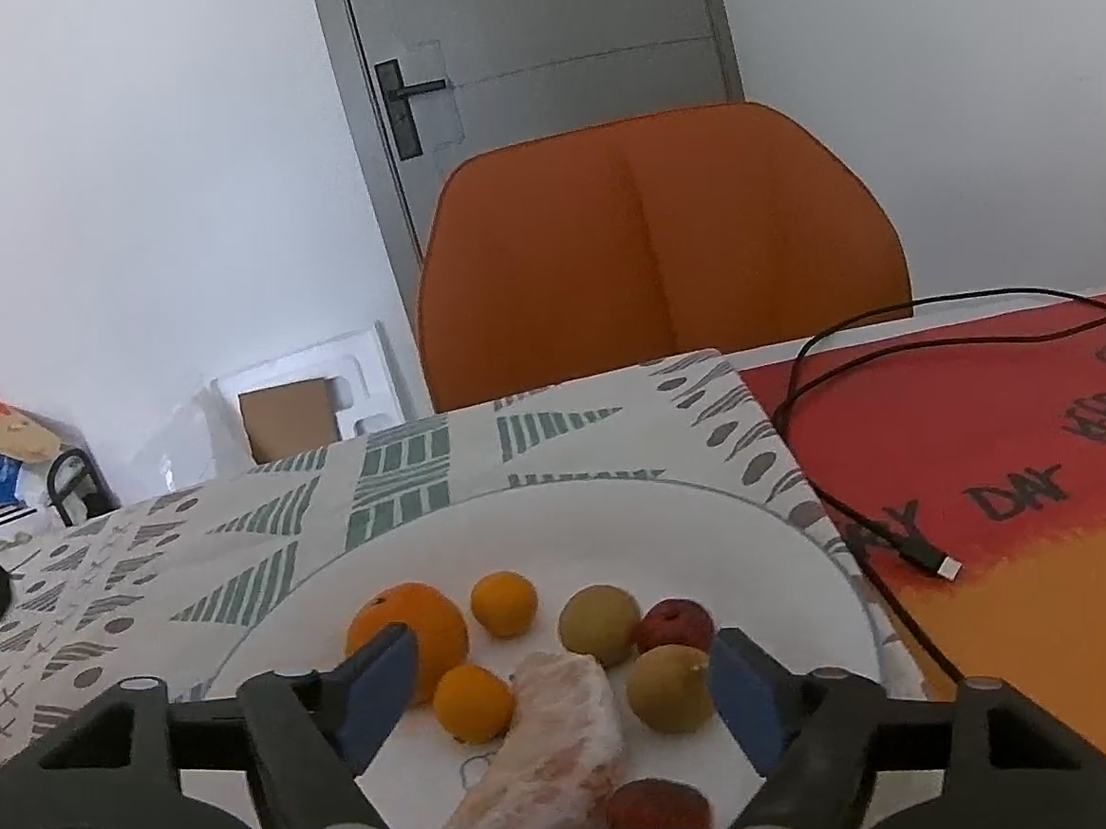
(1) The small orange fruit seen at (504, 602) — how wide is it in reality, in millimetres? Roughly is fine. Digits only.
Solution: 23
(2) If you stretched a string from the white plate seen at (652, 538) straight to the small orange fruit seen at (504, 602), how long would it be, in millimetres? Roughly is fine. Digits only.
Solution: 56
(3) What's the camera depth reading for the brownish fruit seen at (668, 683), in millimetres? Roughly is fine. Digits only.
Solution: 189
